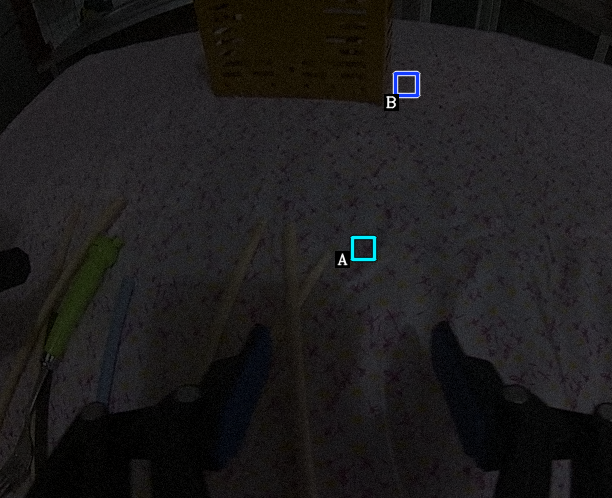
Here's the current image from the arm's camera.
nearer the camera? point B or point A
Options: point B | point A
point A

